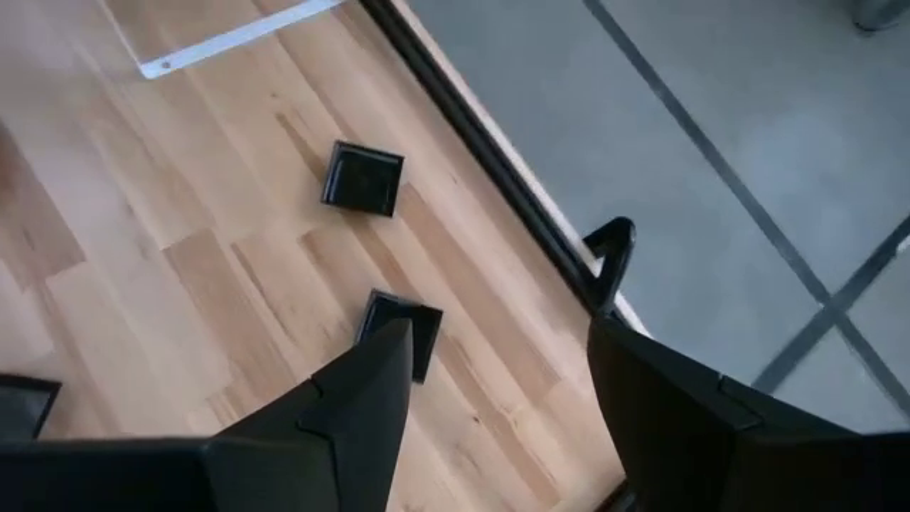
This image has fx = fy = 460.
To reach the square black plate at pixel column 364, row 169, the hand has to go left.
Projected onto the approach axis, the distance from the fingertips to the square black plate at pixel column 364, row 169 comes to 31 cm.
